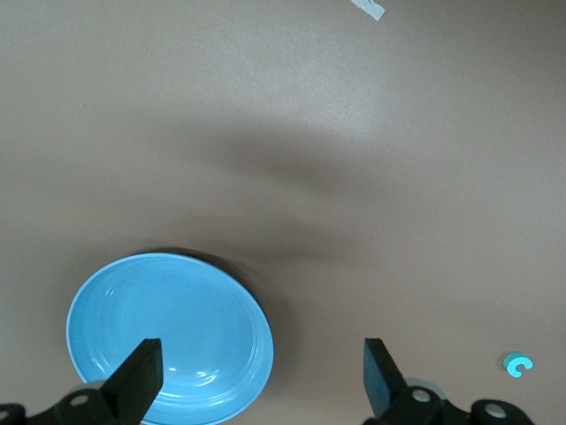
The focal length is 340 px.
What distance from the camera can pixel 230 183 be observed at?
0.307 meters

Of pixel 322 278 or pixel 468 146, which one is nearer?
pixel 468 146

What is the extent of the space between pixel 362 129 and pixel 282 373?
0.260 m

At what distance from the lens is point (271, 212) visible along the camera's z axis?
0.313 metres

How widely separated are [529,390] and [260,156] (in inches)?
14.72

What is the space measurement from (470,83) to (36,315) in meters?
0.465

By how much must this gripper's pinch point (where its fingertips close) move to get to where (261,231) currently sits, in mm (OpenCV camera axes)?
(-12, -48, 154)

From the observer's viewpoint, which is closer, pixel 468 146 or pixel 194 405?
pixel 468 146

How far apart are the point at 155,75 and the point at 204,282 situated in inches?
7.35

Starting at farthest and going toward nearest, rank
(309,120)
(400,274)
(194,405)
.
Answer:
1. (194,405)
2. (400,274)
3. (309,120)

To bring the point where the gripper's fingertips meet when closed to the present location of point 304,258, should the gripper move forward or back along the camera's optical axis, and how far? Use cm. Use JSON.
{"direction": "forward", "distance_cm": 16.1}

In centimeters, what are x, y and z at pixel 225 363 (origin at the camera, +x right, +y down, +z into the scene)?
(-6.3, 15.2, 35.3)

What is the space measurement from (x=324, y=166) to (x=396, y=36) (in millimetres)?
117

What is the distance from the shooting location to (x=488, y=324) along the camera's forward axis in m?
0.341

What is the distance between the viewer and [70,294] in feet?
1.123

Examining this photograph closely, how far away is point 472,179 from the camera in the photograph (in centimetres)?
30.0

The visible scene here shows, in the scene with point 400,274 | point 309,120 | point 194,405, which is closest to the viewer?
point 309,120

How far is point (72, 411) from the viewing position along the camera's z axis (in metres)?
0.098

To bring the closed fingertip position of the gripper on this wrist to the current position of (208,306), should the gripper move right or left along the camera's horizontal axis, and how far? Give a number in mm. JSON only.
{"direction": "left", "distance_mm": 66}

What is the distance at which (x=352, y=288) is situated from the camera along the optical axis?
0.333 metres

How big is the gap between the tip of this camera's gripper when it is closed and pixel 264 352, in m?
0.186

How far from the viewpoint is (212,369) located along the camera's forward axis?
1.165ft

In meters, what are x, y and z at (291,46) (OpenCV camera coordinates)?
(0.005, -0.136, 0.274)

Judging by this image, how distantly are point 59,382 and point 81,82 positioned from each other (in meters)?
0.318

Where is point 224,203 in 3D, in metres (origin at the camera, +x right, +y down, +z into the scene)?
(-0.056, -0.012, 0.312)

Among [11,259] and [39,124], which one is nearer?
[39,124]

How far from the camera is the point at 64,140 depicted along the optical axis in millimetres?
299
